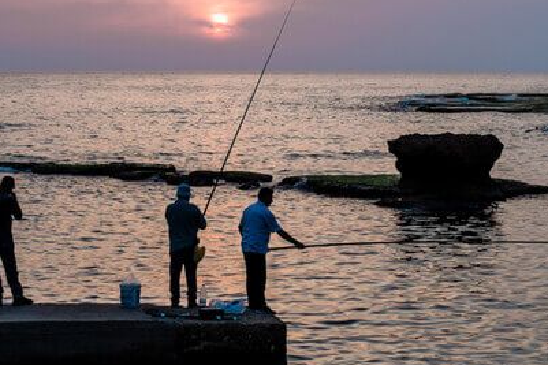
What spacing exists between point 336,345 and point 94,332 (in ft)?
14.4

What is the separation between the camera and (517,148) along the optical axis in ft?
212

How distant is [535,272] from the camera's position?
906 inches

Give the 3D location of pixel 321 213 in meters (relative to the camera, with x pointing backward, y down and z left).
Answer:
(-33.29, 1.03, -1.57)

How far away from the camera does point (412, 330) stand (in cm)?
1690

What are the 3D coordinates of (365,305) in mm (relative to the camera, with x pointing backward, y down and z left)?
(-18700, 2273, -1692)

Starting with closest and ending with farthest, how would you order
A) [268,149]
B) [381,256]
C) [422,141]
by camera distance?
[381,256]
[422,141]
[268,149]

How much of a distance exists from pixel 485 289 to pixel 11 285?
10.6 m

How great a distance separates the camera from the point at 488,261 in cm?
2443

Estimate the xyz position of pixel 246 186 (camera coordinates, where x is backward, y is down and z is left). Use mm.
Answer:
(-41665, 171, 1122)

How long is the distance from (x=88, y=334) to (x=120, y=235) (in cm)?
1546

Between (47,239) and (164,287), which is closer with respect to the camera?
(164,287)

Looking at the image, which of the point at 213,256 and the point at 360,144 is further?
the point at 360,144

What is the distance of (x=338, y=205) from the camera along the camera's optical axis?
3551 centimetres

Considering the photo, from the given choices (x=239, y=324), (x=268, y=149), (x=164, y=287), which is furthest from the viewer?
(x=268, y=149)

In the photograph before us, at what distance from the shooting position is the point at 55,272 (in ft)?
73.1

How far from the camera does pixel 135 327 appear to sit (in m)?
12.8

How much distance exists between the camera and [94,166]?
46406 millimetres

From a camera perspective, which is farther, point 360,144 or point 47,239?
point 360,144

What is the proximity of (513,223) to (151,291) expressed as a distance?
608 inches

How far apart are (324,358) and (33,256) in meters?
11.9

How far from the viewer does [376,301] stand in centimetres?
1912

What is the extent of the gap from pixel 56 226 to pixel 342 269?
1059cm
